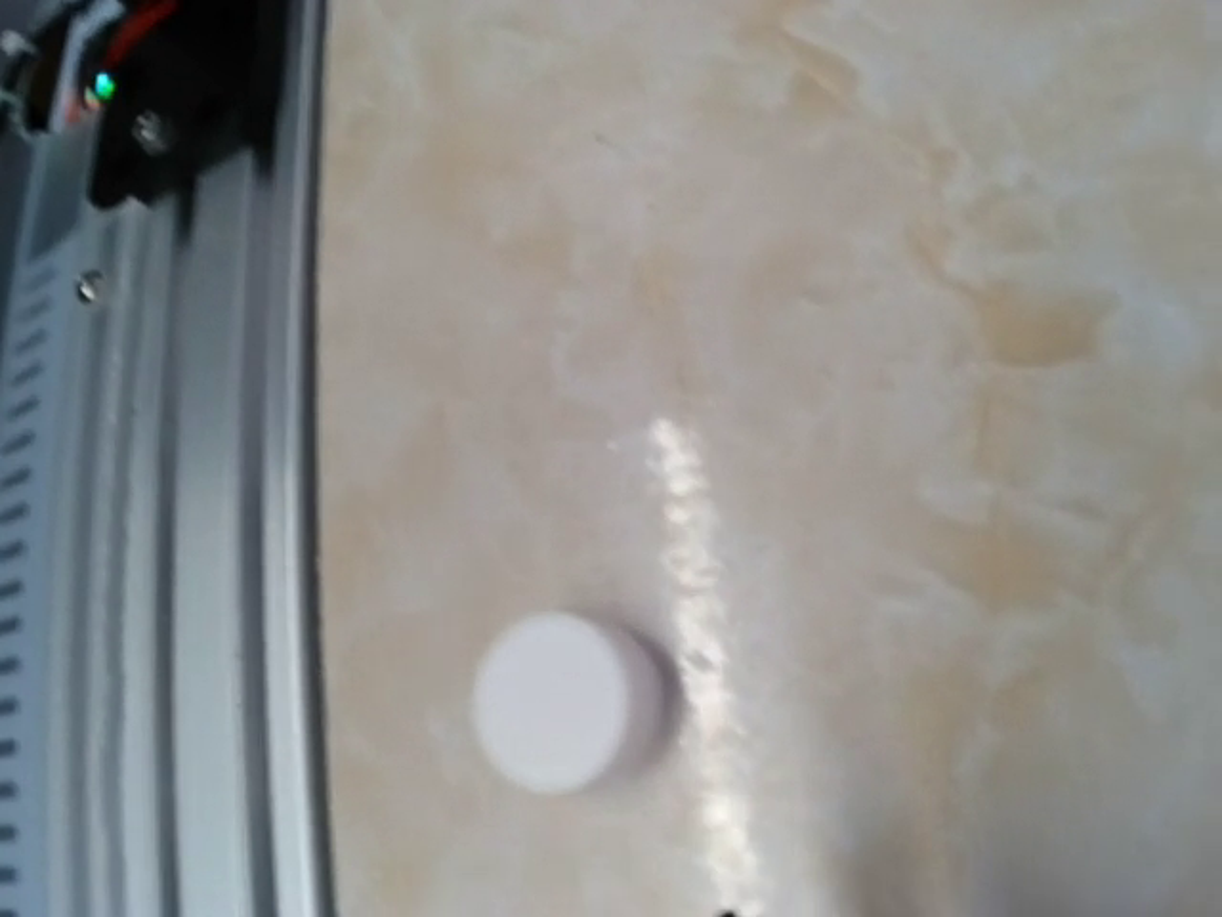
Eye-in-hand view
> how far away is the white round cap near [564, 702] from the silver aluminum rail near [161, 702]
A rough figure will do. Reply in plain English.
Close to 11 centimetres.
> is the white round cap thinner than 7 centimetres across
Yes.
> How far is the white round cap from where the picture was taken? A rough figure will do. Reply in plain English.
Approximately 15 centimetres.
